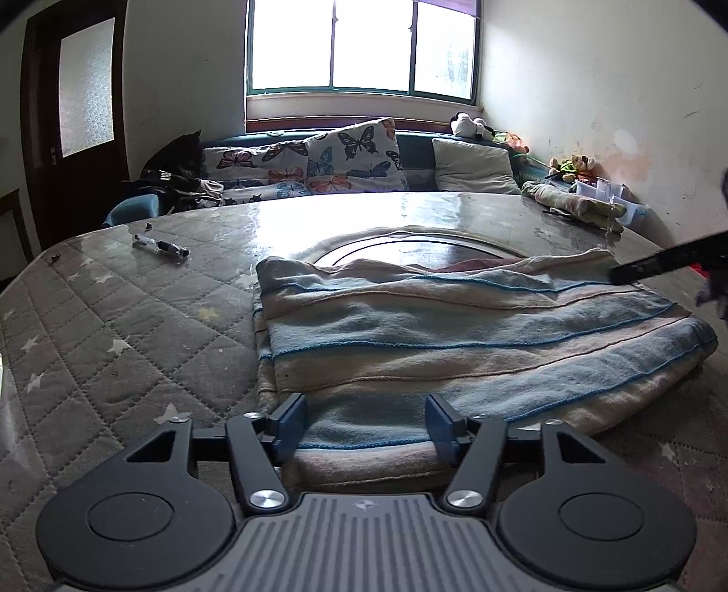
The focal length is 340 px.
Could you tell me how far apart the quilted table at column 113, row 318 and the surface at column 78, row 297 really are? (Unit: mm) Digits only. 94
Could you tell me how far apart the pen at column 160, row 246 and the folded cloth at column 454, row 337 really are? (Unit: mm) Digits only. 348
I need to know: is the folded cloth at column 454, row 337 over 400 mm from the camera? No.
